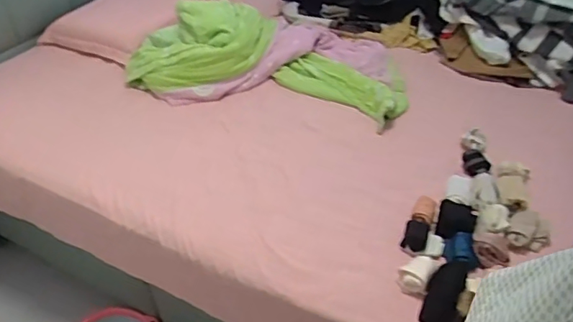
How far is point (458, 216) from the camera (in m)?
1.190
